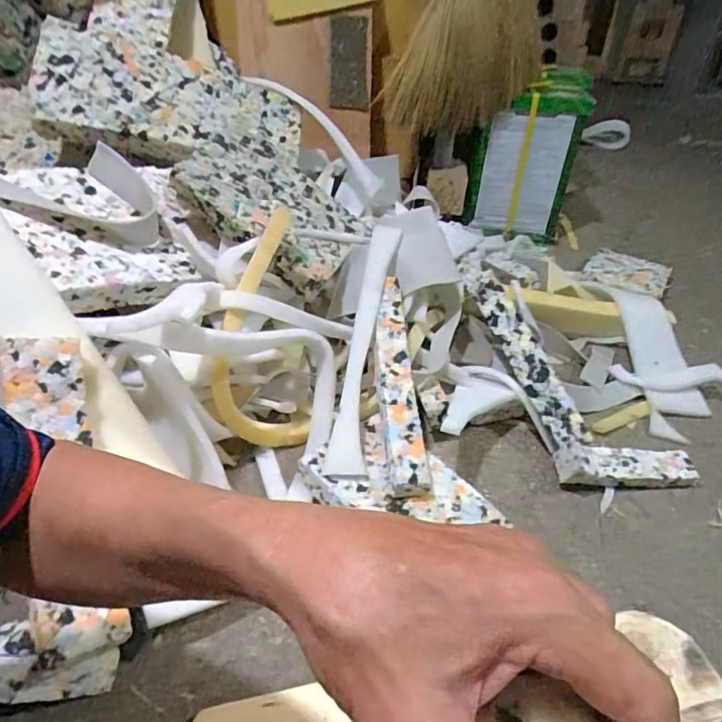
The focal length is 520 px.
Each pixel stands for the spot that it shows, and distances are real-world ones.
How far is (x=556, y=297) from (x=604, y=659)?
2.691 ft

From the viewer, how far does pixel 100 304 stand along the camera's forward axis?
0.62 meters

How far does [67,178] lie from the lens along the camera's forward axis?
692mm

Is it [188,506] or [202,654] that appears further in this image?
[202,654]

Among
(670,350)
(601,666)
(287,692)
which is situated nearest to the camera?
(601,666)

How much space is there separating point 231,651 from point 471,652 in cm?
41.1

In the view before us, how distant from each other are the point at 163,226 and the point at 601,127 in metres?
2.04

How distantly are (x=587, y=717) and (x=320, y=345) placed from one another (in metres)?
0.54

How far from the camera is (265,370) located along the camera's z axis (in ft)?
2.31

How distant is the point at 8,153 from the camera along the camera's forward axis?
76.9cm

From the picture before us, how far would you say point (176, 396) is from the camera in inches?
22.36

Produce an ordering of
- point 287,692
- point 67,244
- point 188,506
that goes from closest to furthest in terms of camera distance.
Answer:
point 188,506 → point 287,692 → point 67,244

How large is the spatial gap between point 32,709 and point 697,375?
931mm

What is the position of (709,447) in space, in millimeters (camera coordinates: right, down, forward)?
(500, 125, 744)

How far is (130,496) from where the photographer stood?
0.798 ft

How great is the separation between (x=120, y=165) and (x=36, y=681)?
0.59 metres

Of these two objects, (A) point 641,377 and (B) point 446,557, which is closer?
(B) point 446,557

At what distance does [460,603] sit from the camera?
0.16 meters

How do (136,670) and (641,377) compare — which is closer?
(136,670)

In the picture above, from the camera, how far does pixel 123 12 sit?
823mm

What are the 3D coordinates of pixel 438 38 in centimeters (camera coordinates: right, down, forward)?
(13.7, -57.3, 92.3)

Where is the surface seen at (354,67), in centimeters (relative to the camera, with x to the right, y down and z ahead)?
(-1.2, -52.9, 93.4)

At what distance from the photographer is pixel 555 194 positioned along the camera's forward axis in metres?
1.24
